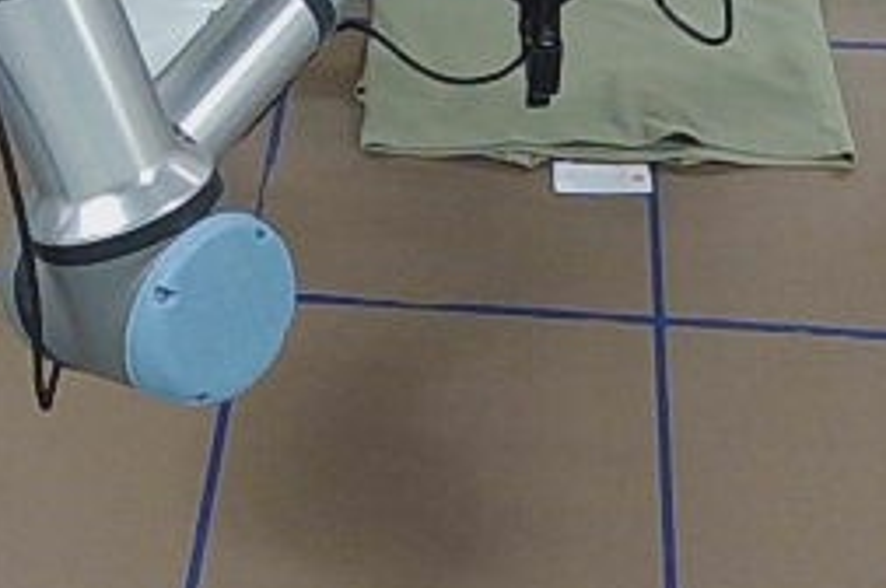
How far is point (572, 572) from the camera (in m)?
1.085
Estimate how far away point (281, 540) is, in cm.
110.0
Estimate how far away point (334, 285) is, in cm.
125.9
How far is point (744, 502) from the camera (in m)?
1.121
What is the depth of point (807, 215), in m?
1.312
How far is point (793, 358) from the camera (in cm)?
121.4
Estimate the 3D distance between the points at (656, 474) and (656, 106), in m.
0.449
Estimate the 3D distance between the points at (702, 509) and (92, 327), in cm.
59.6
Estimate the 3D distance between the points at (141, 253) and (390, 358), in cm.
51.3
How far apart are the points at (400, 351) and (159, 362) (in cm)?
51.0
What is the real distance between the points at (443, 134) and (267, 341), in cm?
63.5
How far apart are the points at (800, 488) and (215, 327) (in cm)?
61.3
